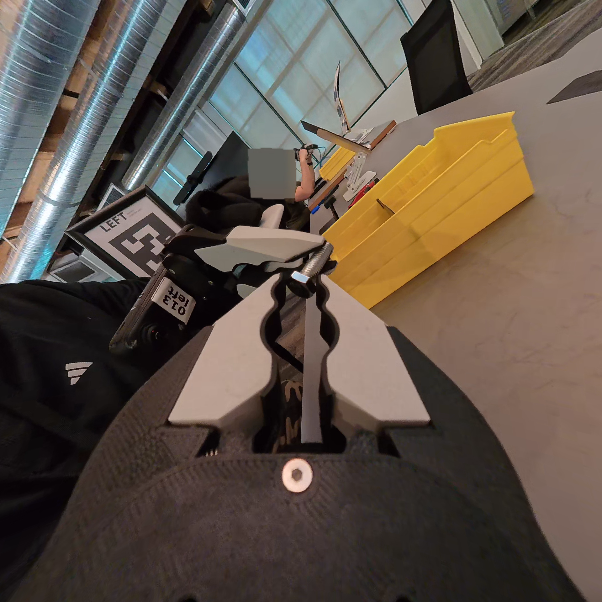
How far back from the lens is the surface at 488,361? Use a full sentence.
The depth of the surface at 488,361 is 0.222 m.
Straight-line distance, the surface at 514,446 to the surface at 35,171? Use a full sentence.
The real-world distance between the surface at 514,446 and the surface at 35,171 is approximately 4.652 m.
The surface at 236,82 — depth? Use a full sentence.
In this image, the depth of the surface at 236,82 is roughly 4.178 m.
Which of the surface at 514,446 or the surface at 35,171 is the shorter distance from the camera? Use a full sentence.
In the comparison between the surface at 514,446 and the surface at 35,171, the closer to the camera is the surface at 514,446.
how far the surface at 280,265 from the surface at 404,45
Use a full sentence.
A string stretched from the surface at 280,265 to the surface at 404,45 would measure 1.895 m.
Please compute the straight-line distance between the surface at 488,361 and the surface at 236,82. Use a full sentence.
distance from the surface at 488,361 to the surface at 236,82 is roughly 5.533 m
